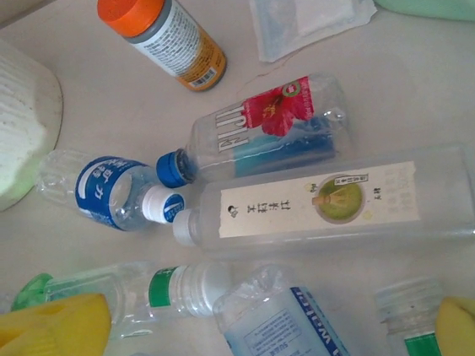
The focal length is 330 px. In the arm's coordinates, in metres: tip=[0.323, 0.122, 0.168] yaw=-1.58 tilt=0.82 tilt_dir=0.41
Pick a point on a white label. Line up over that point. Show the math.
White label: pixel (337, 202)
Going straight down, the gripper lands at: (361, 294)
Gap right in the image ≈ 0.000 m
Gap up in the image ≈ 0.053 m
Image right, in the arm's axes = (cos(yaw), sin(yaw)) = (cos(-1.58), sin(-1.58)) = (-0.009, -1.000)
Image up, in the arm's axes = (-sin(yaw), cos(yaw)) = (1.000, -0.009)
Move = gap right × image right + gap up × image up = 0.000 × (-0.009, -1.000) + 0.053 × (1.000, -0.009) = (0.053, 0.000) m
Goal = tip + move = (0.323, 0.122) + (0.053, 0.000) = (0.376, 0.122) m
Length of the move = √(0.053² + 0.000²) = 0.053 m
Already lined up (within 0.02 m)? 0.053 ≥ 0.02, so no
